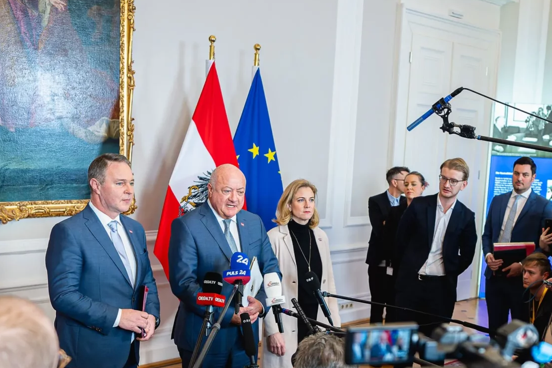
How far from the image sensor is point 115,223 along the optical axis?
10.1 ft

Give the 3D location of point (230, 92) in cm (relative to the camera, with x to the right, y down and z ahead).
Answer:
(-33, -67, 553)

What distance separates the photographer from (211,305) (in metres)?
2.40

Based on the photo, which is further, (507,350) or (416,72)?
(416,72)

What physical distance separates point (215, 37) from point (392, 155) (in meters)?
2.34

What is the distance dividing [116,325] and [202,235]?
0.61 m

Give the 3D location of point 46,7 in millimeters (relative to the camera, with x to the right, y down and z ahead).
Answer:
(-1360, -1037, 4516)

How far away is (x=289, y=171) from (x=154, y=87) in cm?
142

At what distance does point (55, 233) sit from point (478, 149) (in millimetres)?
5916

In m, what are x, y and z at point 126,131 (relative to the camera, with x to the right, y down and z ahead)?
(-0.98, -0.34, 4.90)

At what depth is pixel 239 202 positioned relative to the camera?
134 inches

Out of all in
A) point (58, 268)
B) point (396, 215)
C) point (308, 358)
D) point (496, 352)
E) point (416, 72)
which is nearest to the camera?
point (496, 352)

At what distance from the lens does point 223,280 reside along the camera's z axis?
2.80 m

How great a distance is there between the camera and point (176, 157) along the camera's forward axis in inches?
208

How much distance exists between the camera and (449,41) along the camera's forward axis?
24.3ft

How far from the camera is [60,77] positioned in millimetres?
4602

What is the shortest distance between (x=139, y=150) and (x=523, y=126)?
4.89 meters

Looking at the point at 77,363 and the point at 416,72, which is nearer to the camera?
the point at 77,363

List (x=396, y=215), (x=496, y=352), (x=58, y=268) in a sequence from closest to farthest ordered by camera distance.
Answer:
(x=496, y=352) → (x=58, y=268) → (x=396, y=215)

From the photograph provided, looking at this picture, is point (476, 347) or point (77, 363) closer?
point (476, 347)

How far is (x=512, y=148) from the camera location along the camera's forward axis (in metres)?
8.20

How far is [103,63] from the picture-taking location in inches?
188

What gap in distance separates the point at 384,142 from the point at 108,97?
117 inches
